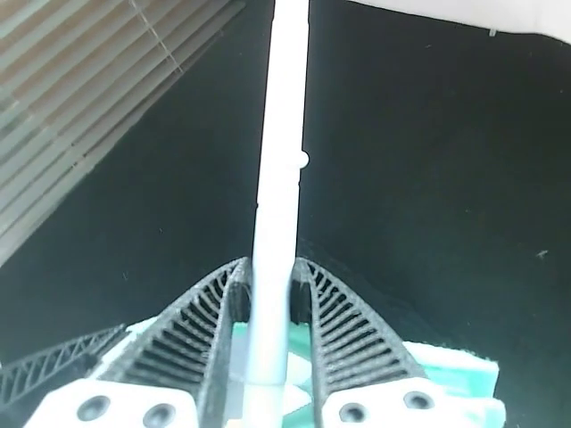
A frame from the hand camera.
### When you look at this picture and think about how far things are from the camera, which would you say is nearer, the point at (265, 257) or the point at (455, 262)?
the point at (265, 257)

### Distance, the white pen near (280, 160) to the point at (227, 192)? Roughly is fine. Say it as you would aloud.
twelve inches

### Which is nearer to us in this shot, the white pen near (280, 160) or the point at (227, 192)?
the white pen near (280, 160)

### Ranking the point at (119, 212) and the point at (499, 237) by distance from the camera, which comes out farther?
the point at (119, 212)

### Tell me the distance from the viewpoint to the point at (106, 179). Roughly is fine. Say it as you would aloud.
twenty-one inches

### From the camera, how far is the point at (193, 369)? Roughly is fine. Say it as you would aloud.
four inches

